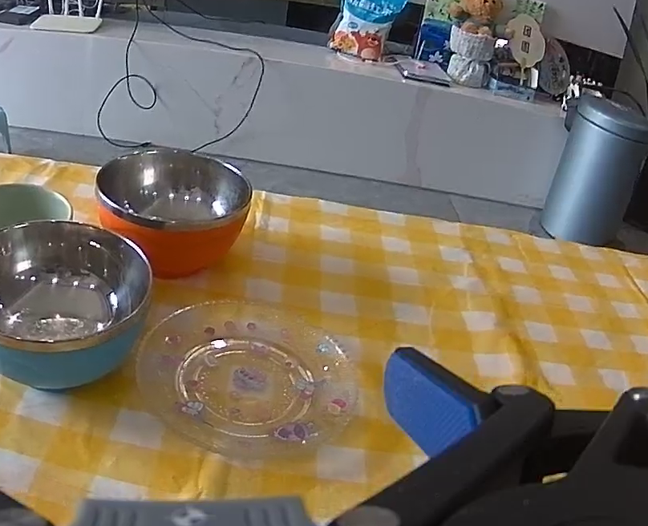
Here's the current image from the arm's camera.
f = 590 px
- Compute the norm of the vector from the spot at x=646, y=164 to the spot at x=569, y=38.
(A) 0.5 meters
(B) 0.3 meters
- A
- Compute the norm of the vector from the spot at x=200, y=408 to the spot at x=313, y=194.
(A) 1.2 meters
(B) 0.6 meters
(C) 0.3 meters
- A
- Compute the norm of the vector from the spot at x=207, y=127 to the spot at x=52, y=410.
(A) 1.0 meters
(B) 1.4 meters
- B
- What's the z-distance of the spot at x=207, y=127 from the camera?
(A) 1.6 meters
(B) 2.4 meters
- A
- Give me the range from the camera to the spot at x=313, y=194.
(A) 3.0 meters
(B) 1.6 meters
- B
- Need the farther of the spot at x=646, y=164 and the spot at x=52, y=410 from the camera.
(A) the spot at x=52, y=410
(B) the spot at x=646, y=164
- B
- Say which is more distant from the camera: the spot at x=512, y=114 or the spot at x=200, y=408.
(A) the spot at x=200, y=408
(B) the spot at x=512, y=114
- B
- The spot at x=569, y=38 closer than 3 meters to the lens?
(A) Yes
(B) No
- A
